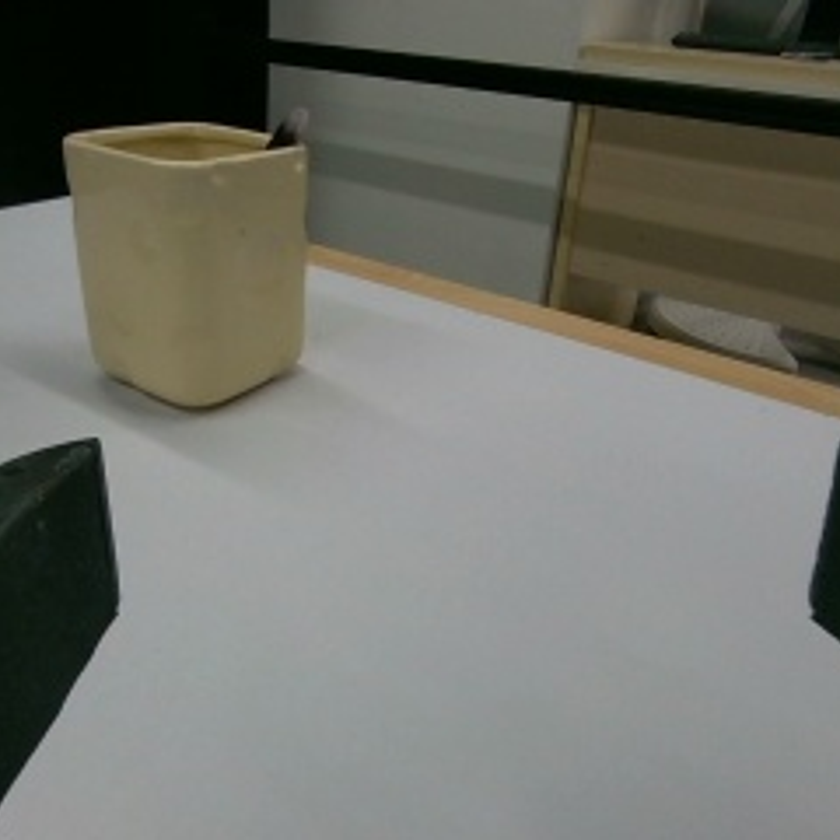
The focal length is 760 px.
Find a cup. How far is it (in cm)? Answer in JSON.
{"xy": [190, 197], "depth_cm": 28.8}
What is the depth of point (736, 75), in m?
1.193
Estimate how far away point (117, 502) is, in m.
0.278
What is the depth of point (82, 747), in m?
0.188
